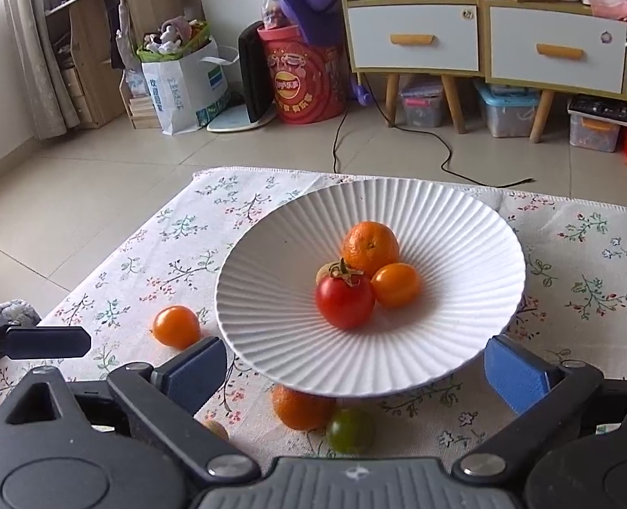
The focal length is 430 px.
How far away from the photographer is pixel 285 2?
3.659 ft

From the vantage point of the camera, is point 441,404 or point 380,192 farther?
point 380,192

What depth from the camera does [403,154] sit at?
1.14m

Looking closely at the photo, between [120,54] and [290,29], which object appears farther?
[120,54]

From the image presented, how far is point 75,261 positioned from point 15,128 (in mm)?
1404

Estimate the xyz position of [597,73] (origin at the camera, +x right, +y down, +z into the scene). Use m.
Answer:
(0.701, -0.455, 0.830)

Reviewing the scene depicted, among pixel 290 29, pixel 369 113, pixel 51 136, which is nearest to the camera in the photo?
pixel 290 29

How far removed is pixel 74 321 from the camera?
36.7 cm

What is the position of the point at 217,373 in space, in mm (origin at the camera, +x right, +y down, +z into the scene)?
(-29, 35, 121)

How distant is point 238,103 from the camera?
1.66m

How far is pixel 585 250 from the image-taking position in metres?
0.30

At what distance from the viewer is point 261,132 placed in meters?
1.43

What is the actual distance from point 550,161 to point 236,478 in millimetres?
1165

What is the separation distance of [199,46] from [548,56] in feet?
4.03

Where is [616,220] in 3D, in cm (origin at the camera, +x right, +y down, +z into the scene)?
(27.1, -2.9, 31.5)

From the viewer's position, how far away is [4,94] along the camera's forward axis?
1.72m

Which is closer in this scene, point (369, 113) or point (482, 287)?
point (482, 287)

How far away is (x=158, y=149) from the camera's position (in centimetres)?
153.6

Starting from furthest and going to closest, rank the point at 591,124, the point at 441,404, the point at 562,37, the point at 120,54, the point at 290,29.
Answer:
the point at 120,54
the point at 290,29
the point at 591,124
the point at 562,37
the point at 441,404

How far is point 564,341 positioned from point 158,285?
340mm

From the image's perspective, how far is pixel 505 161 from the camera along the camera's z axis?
1.03m

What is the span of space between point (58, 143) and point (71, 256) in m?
1.27

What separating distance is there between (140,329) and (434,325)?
0.24 metres
